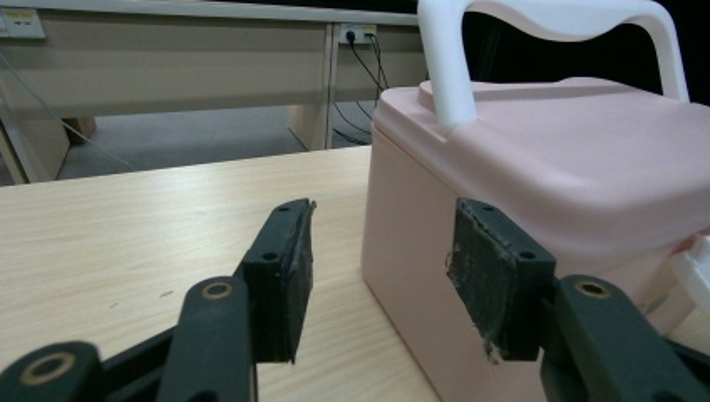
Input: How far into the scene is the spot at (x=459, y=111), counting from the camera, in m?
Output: 0.170 m
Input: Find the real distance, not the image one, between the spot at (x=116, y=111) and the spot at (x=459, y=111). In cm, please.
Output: 155.3 cm
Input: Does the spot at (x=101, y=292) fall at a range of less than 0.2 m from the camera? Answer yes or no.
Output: no
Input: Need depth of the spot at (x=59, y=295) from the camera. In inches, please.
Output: 10.0 in
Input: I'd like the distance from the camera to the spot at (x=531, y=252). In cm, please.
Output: 7.4 cm
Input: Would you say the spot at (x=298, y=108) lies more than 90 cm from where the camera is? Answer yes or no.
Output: yes
